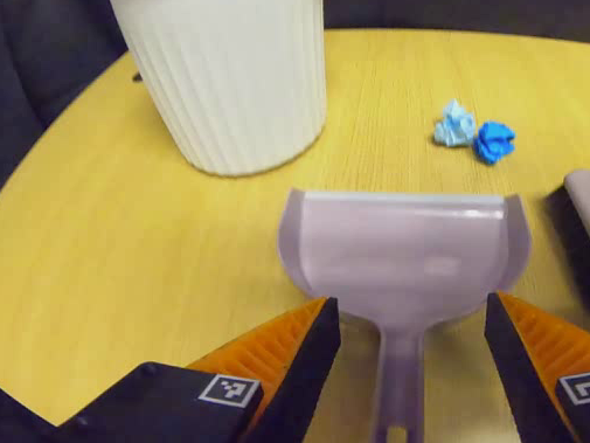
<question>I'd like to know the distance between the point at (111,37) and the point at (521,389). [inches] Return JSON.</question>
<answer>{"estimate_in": 33.5}</answer>
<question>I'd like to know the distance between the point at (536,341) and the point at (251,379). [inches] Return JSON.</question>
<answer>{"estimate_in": 3.5}</answer>
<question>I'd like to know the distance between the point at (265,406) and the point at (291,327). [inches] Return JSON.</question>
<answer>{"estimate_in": 1.9}</answer>
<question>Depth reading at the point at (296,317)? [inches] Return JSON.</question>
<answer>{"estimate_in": 5.6}</answer>
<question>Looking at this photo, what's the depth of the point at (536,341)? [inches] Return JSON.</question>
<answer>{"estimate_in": 3.7}</answer>
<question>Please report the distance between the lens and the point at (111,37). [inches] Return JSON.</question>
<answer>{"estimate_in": 24.6}</answer>
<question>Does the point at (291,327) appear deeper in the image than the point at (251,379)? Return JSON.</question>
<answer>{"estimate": true}</answer>
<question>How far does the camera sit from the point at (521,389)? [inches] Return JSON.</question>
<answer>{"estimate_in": 3.4}</answer>
